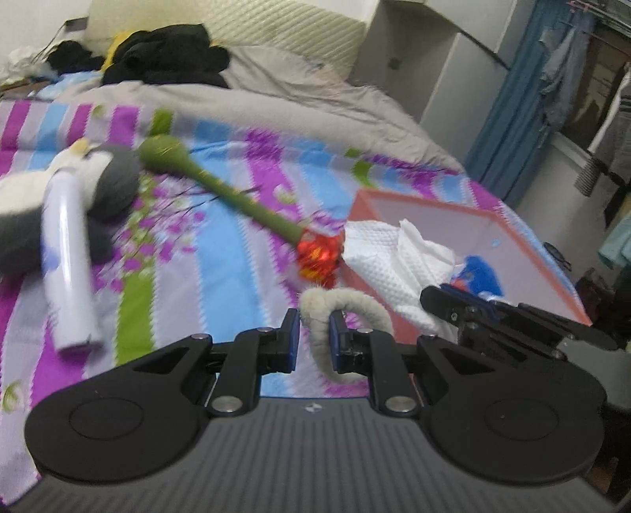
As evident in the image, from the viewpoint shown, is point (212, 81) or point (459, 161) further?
point (459, 161)

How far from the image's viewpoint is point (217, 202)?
0.474m

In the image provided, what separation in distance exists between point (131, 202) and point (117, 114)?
275 millimetres

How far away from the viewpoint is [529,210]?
1970 millimetres

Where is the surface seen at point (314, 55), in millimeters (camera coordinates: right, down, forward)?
(-3, -1282, 1660)

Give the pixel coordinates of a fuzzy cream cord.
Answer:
[355, 306]

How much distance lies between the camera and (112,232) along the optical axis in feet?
1.133

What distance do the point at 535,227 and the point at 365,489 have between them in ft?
8.611

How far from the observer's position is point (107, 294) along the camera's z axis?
29.0cm

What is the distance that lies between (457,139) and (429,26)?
0.955m

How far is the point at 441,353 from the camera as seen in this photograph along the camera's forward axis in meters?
0.080

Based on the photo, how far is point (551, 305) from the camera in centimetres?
38.7

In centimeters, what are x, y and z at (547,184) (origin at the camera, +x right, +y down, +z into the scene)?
(187.0, -52.3, 178.1)

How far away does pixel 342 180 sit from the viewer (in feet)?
2.140

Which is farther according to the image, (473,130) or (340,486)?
(473,130)

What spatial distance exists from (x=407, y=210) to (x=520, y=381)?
0.416 m

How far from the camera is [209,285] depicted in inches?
13.39

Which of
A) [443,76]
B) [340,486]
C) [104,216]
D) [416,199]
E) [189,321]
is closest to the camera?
[340,486]
